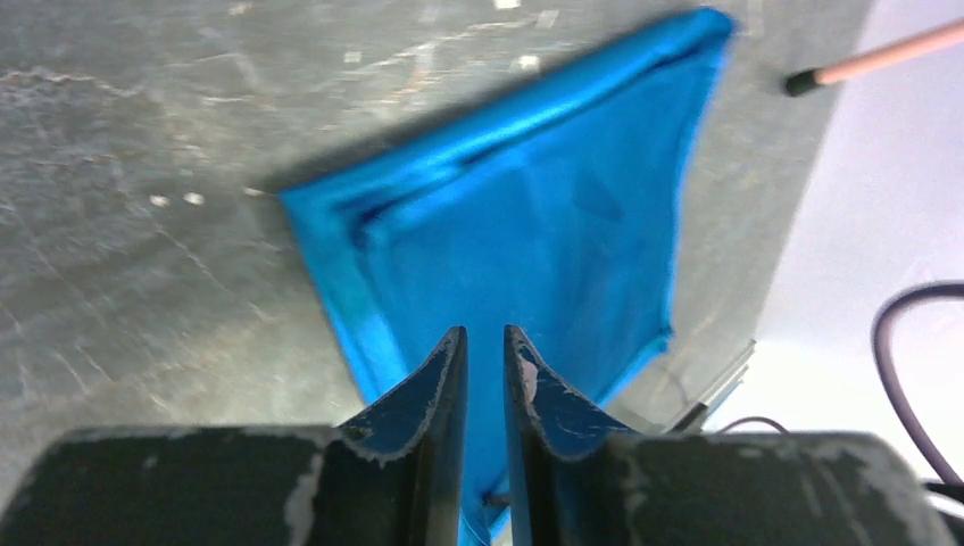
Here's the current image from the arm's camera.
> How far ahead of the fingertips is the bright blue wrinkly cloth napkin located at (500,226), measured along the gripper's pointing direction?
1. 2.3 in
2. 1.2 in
1.
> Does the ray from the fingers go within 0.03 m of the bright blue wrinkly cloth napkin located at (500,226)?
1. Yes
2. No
1.
